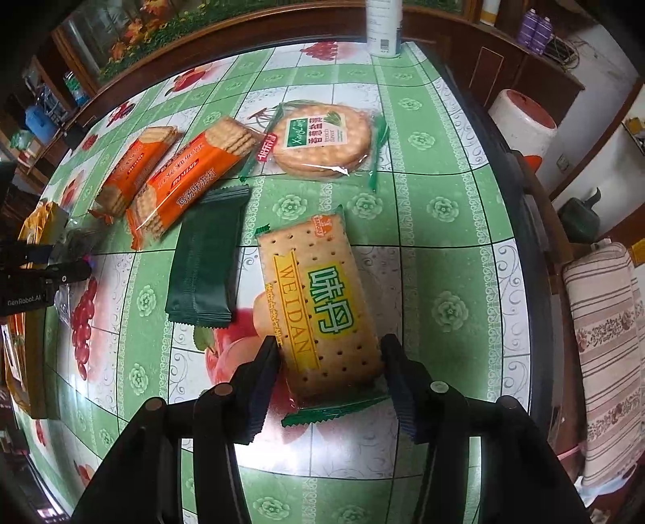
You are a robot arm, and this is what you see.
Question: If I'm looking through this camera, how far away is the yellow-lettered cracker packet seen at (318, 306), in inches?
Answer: 4.1

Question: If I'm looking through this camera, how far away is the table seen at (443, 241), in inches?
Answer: 5.3

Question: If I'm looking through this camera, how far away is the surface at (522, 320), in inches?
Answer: 4.1

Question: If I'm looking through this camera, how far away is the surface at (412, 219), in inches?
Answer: 5.5

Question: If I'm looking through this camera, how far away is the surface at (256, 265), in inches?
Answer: 5.5

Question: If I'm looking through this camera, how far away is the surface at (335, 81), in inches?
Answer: 7.7

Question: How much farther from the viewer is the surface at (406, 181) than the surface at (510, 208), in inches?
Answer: 1.3

